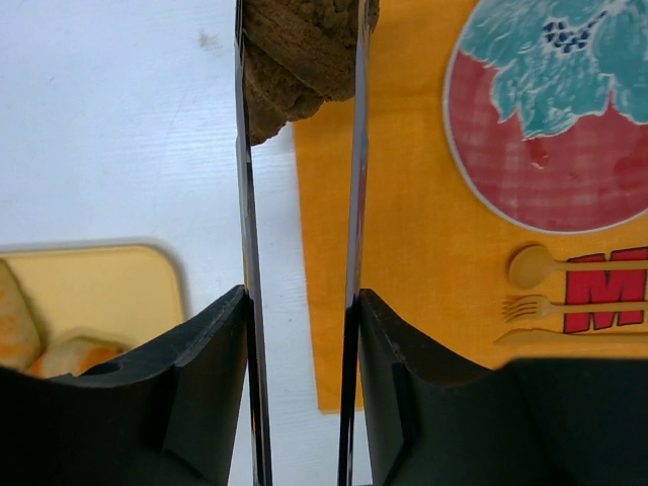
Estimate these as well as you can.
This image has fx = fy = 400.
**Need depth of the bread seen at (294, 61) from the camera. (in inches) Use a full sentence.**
The bread seen at (294, 61) has a depth from the camera of 6.9 in.

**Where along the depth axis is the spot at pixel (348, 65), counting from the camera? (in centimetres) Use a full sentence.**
The z-distance from the camera to the spot at pixel (348, 65) is 17.8 cm.

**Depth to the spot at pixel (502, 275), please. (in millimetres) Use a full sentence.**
In this image, the depth of the spot at pixel (502, 275) is roughly 354 mm.

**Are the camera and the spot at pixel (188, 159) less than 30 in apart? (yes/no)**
Yes

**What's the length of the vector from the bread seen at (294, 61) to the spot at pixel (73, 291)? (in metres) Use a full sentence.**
The direct distance between the bread seen at (294, 61) and the spot at pixel (73, 291) works out to 0.307 m.

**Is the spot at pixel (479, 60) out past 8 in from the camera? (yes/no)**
Yes

